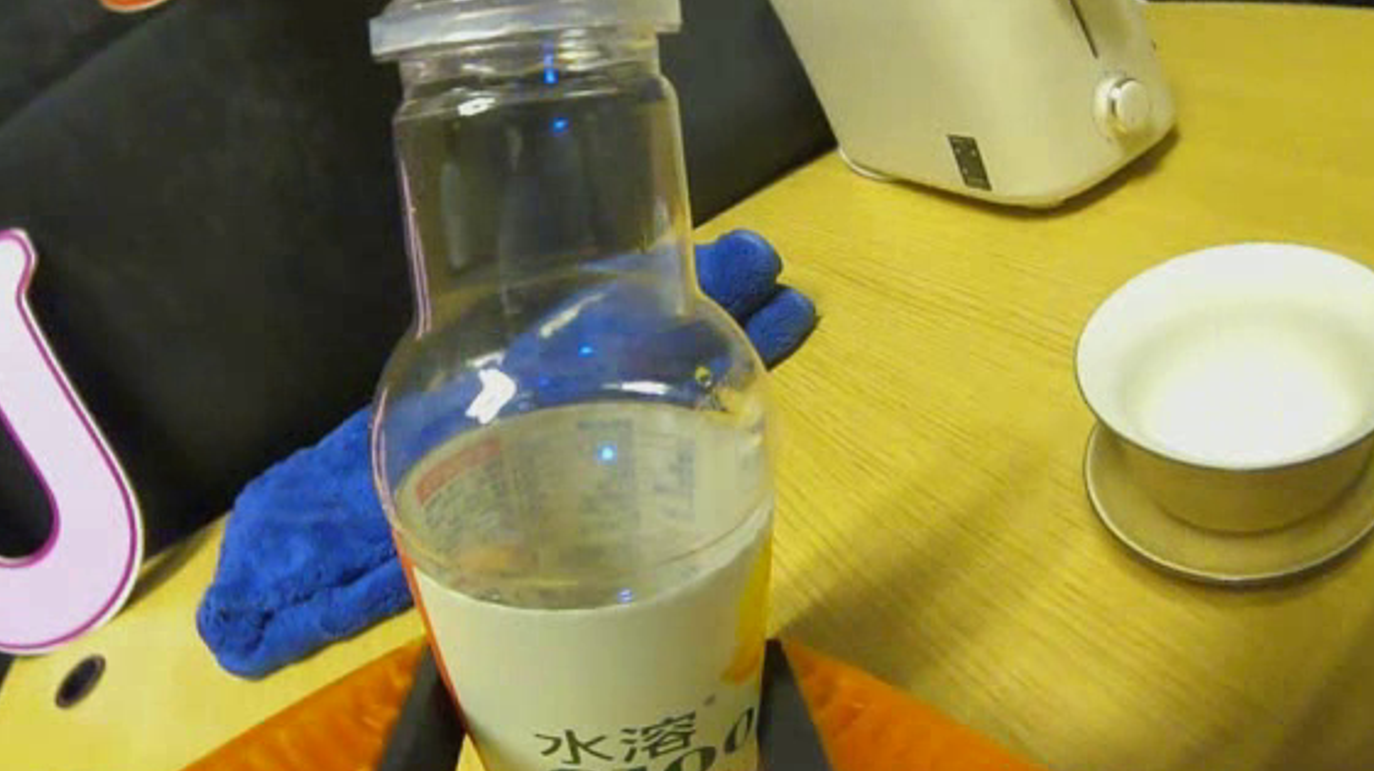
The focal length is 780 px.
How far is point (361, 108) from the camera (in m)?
0.437
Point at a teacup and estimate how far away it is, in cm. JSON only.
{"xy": [1255, 346], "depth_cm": 16.1}
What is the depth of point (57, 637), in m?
0.397
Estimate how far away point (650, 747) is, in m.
0.103
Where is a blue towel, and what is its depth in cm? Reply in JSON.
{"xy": [307, 566], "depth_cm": 30.0}
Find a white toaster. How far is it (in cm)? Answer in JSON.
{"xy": [971, 35], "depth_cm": 28.1}
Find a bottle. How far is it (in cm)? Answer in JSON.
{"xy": [569, 444], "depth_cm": 9.0}
